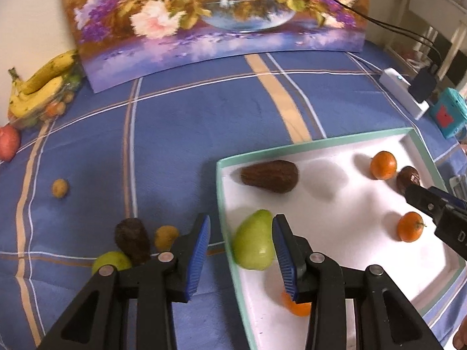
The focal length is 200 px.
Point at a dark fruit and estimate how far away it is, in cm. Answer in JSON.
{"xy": [132, 240], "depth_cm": 15.2}
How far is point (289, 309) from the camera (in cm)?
13.2
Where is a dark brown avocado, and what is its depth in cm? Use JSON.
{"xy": [270, 176], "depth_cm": 18.9}
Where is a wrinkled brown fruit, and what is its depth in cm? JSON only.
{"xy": [407, 178], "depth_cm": 18.4}
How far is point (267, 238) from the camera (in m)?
0.152
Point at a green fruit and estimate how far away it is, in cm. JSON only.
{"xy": [254, 245], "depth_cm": 14.7}
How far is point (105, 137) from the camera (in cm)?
24.2
